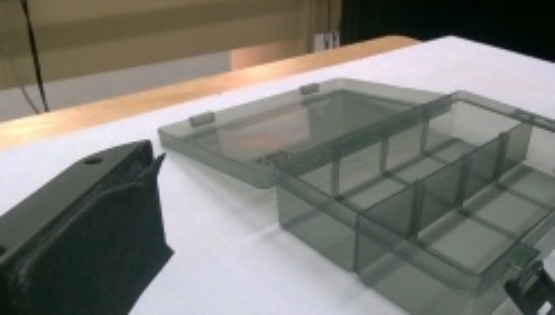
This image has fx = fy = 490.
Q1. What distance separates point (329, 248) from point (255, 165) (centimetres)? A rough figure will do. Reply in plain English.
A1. In the real scene, point (329, 248) and point (255, 165) are separated by 8 cm, point to point.

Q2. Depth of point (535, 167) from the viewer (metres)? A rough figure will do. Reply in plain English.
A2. The estimated depth of point (535, 167) from the camera is 0.34 m.

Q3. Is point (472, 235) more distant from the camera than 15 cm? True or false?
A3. True

